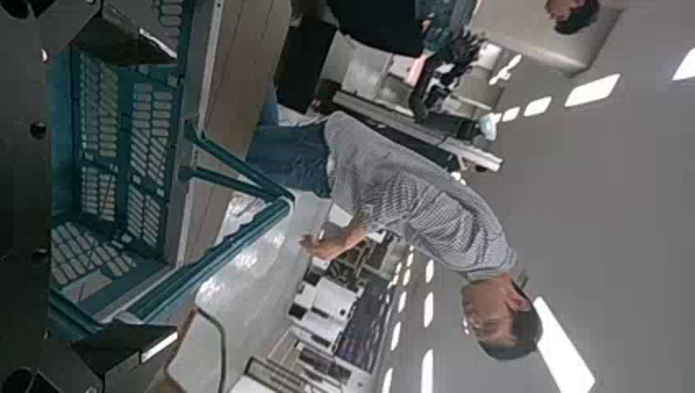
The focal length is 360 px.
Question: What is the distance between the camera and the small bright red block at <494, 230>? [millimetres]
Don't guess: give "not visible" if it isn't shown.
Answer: not visible

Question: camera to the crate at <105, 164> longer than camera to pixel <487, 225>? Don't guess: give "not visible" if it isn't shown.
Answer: no

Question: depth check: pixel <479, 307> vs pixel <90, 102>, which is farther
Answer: pixel <479, 307>

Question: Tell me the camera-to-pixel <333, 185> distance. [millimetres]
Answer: 1086 millimeters

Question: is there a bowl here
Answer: no

